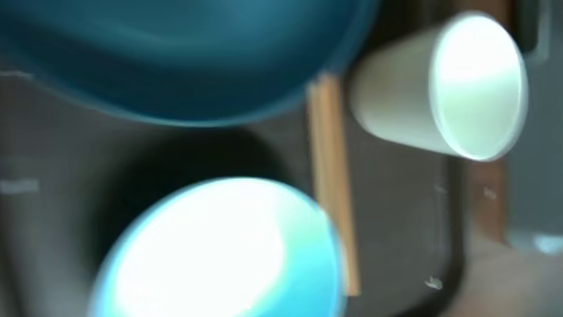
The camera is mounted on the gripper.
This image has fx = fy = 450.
Q1. How long would a straight line from point x=369, y=188 to point x=117, y=241 be, in metres? Answer in JSON.
A1. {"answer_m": 0.160}

Q2. How far off is point x=422, y=68 from whoever took this picture, in metres? Answer in JSON.
A2. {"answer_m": 0.222}

Q3. Which is closer: point x=215, y=157, point x=369, y=188? Answer in JSON.
A3. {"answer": "point x=215, y=157"}

Q4. So how far away from us is point x=24, y=15 in this picture, in metres? Answer in JSON.
A4. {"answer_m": 0.206}

Q5. How much farther into the scene does point x=553, y=155 lie than point x=448, y=151, in metres? Answer in JSON.
A5. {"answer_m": 0.103}

